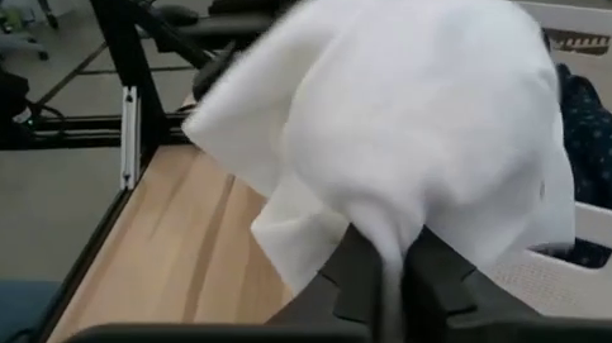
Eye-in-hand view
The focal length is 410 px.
estimated depth of the point at x=468, y=249 (inches): 4.3
the garment near x=385, y=230 camera range (inches): 3.6
the point at x=402, y=196 distance from lens (inches): 3.6
more remote of the point at x=128, y=309 and the point at x=330, y=68: point at x=128, y=309
the point at x=159, y=41 observed depth (inches): 24.1
Euclidean distance the garment near x=385, y=230 to the point at x=402, y=196 (inches): 0.3
